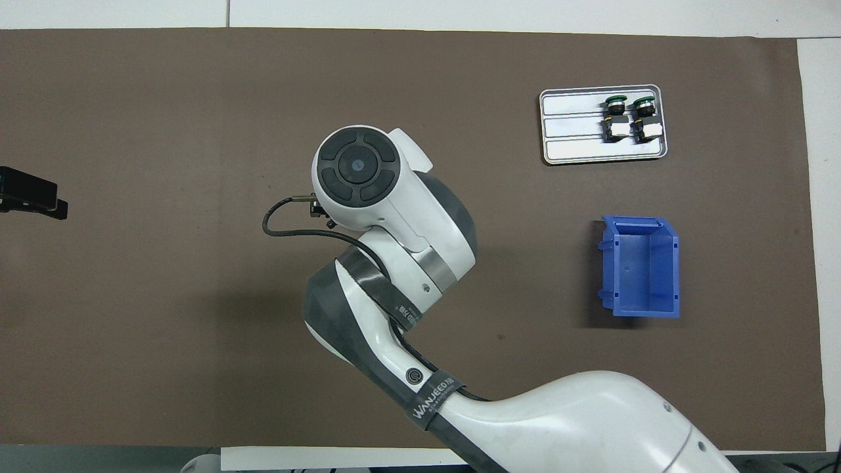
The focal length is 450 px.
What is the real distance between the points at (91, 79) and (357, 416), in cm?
82.8
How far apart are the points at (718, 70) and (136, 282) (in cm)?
119.1
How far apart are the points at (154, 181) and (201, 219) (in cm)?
11.7
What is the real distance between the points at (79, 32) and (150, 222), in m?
0.412
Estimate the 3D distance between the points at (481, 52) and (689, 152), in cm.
45.0
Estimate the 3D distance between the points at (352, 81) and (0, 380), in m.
0.847
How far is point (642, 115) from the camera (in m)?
0.845
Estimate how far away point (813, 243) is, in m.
0.849
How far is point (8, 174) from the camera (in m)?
0.432
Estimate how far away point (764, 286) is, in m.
0.845
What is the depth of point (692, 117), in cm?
87.7
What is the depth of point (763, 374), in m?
0.839
